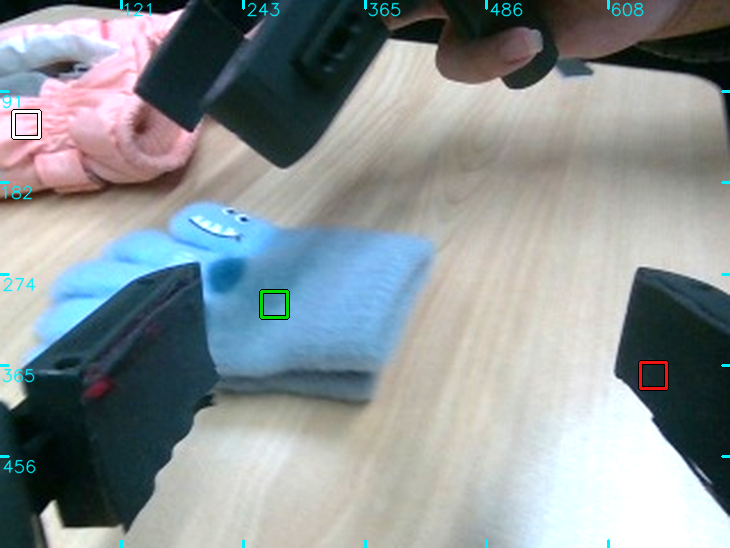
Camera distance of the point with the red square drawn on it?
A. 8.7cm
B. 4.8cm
A
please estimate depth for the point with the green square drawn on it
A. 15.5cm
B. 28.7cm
A
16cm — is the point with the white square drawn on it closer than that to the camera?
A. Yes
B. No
B
